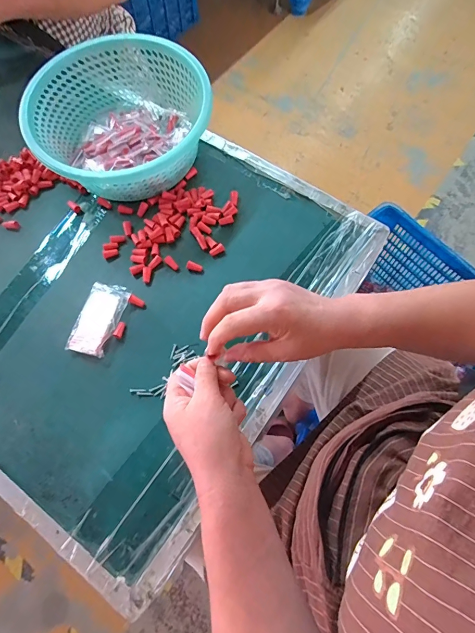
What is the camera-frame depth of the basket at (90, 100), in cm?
57.7
